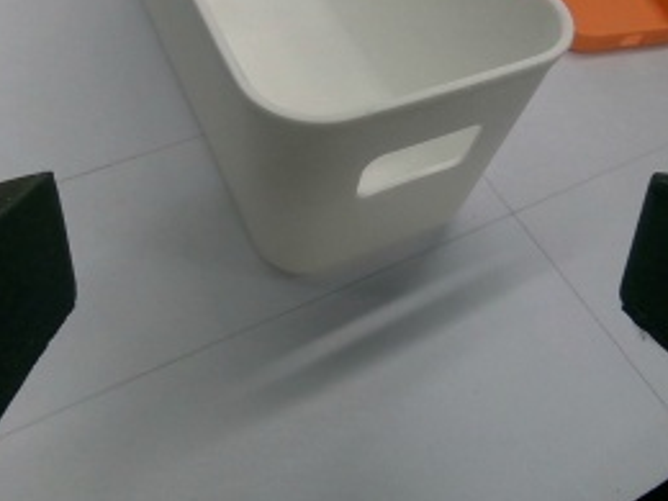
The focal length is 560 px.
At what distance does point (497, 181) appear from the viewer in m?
0.25

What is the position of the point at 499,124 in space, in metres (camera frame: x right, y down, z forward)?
(0.050, -0.038, 0.170)

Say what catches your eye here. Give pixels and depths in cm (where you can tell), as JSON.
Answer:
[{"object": "handle cutout", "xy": [417, 163]}, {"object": "bin", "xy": [345, 86], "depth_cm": 26.5}]

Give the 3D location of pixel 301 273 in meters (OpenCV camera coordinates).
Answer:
(-0.013, 0.009, 0.215)

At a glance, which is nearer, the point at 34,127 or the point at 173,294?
the point at 173,294

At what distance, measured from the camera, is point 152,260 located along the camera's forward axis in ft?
0.70

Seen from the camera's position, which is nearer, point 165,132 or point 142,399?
point 142,399

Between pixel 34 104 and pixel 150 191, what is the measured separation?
7.5 centimetres

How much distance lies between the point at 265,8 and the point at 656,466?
0.26 metres

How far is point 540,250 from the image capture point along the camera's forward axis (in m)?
0.23

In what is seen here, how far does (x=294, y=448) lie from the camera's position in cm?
18.3

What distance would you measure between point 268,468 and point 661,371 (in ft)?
0.48

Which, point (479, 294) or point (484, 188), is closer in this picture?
point (479, 294)

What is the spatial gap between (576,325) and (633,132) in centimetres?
11.2

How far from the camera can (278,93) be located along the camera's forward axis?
0.26m

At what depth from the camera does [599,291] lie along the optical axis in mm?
224

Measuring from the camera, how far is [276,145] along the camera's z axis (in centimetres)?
14.0

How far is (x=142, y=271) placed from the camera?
0.688 ft
